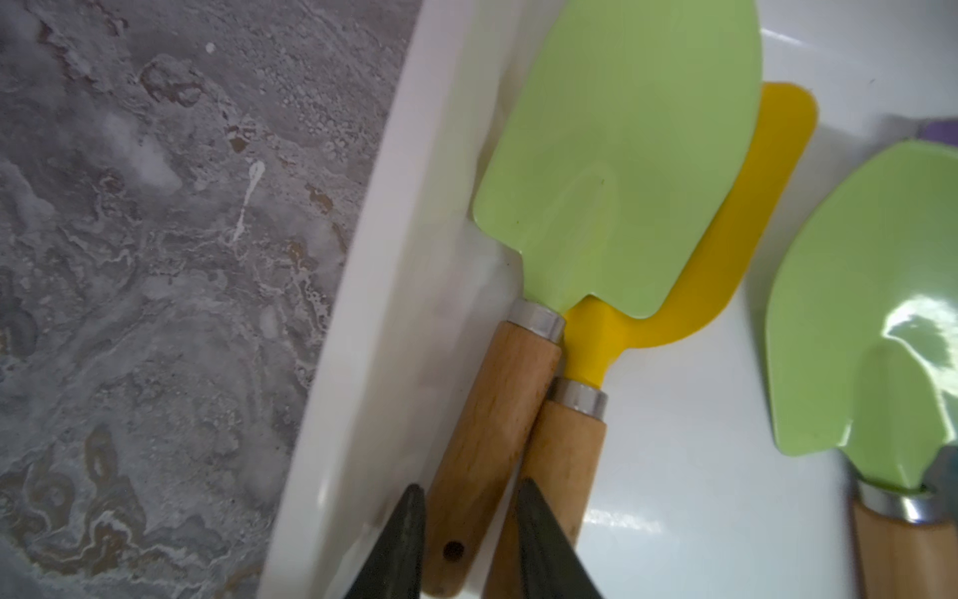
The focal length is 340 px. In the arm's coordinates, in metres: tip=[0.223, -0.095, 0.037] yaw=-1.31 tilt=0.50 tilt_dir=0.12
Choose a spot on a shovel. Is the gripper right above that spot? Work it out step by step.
Shovel: at (863, 304)
Going straight down, the gripper lands at: (470, 495)
Error right in the image ~ 0.126 m
Error up in the image ~ 0.051 m
Image right, in the arm's axes = (cos(yaw), sin(yaw)) = (cos(-1.31), sin(-1.31)) = (0.258, -0.966)
Image up, in the arm's axes = (-sin(yaw), cos(yaw)) = (0.966, 0.258)
Move = error right * image right + error up * image up = 0.126 * (0.258, -0.966) + 0.051 * (0.966, 0.258) = (0.082, -0.109) m
Target = tip + move = (0.223, -0.095) + (0.082, -0.109) = (0.305, -0.204) m
Length of the move = sqrt(0.082**2 + (-0.109)**2) = 0.136 m
Lined up (within 0.02 m)? 0.136 >= 0.02, so no
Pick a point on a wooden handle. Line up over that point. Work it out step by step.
Wooden handle: at (520, 363)
Going straight down, the gripper lands at: (470, 495)
Error right in the image ~ 0.014 m
Error up in the image ~ 0.034 m
Image right, in the arm's axes = (cos(yaw), sin(yaw)) = (cos(-1.31), sin(-1.31)) = (0.258, -0.966)
Image up, in the arm's axes = (-sin(yaw), cos(yaw)) = (0.966, 0.258)
Move = error right * image right + error up * image up = 0.014 * (0.258, -0.966) + 0.034 * (0.966, 0.258) = (0.036, -0.005) m
Target = tip + move = (0.223, -0.095) + (0.036, -0.005) = (0.259, -0.100) m
Length of the move = sqrt(0.036**2 + (-0.005)**2) = 0.036 m
Lined up to begin with (within 0.02 m)? 0.036 >= 0.02, so no
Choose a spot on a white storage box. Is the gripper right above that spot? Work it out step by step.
White storage box: at (713, 518)
Going straight down, the gripper lands at: (470, 495)
Error right in the image ~ 0.090 m
Error up in the image ~ -0.022 m
Image right, in the arm's axes = (cos(yaw), sin(yaw)) = (cos(-1.31), sin(-1.31)) = (0.258, -0.966)
Image up, in the arm's axes = (-sin(yaw), cos(yaw)) = (0.966, 0.258)
Move = error right * image right + error up * image up = 0.090 * (0.258, -0.966) + (-0.022) * (0.966, 0.258) = (0.002, -0.093) m
Target = tip + move = (0.223, -0.095) + (0.002, -0.093) = (0.225, -0.188) m
Length of the move = sqrt(0.002**2 + (-0.093)**2) = 0.093 m
Lined up (within 0.02 m)? 0.093 >= 0.02, so no
